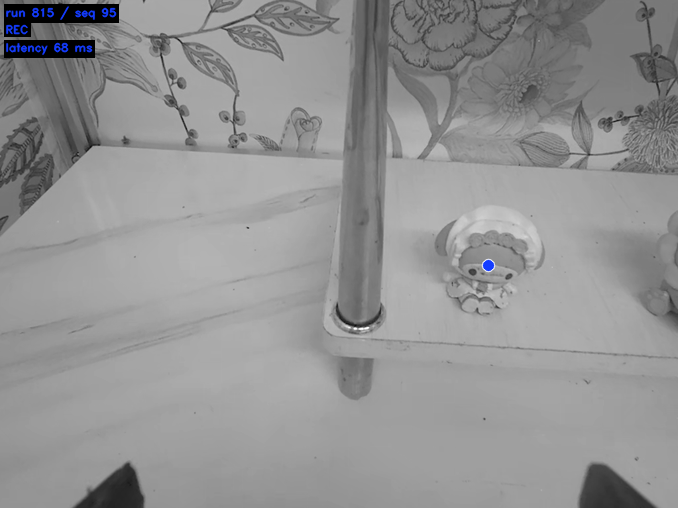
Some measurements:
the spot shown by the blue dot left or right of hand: Right
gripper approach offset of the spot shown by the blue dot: 5.7 inches
